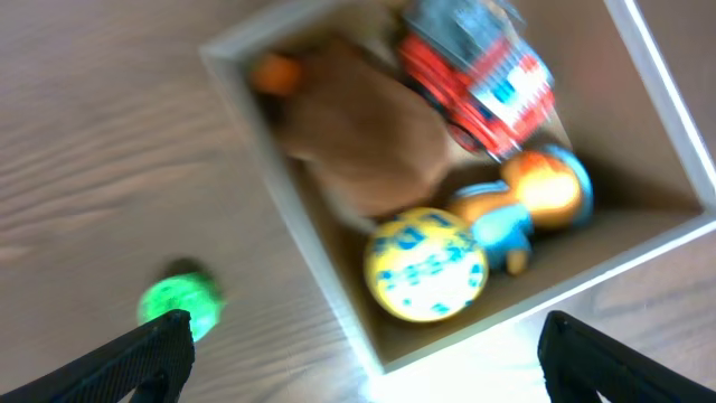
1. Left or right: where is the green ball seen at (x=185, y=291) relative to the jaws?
Left.
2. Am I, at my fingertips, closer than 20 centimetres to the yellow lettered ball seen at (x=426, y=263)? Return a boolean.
True
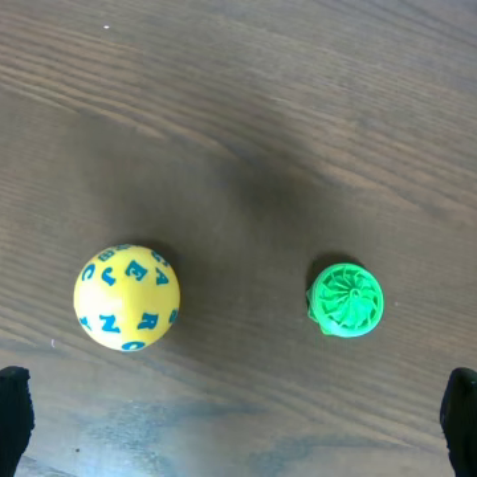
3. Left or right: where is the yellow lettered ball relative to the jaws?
Left.
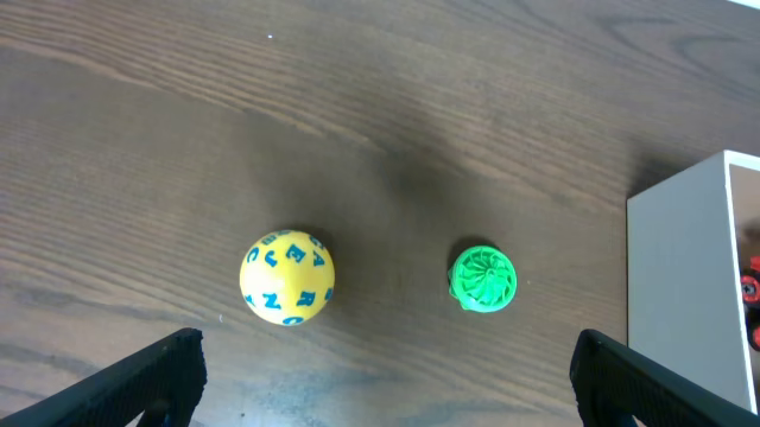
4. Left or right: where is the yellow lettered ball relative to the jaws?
Left.
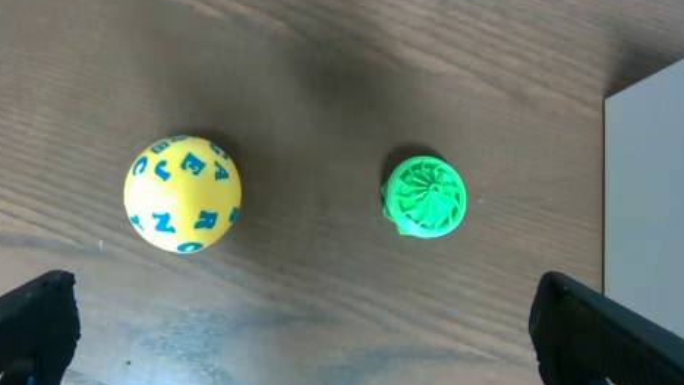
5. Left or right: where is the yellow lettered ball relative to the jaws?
Left.
